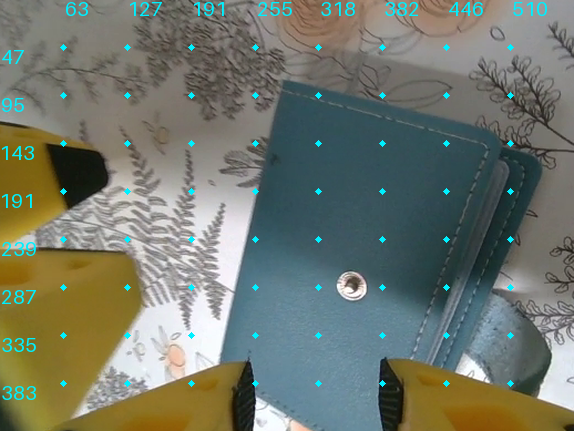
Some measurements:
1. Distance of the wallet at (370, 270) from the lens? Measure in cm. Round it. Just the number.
12
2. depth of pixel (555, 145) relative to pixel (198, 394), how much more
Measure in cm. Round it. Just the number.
4
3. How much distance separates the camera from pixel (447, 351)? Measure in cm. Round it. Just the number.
13
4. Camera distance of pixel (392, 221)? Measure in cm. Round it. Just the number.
12
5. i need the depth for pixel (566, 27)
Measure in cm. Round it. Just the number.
11
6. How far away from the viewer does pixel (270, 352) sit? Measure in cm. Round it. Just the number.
14
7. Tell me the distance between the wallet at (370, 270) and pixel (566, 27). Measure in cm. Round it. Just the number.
8
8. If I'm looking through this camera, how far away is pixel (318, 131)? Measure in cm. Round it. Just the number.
13
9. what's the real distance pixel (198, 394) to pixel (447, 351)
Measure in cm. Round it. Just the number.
8
